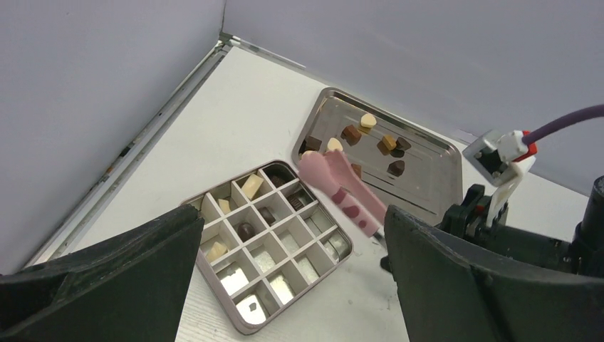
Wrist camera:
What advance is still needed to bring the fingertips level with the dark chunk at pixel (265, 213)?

6.1 inches

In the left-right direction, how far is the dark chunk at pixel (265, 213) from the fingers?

left by 1.8 inches

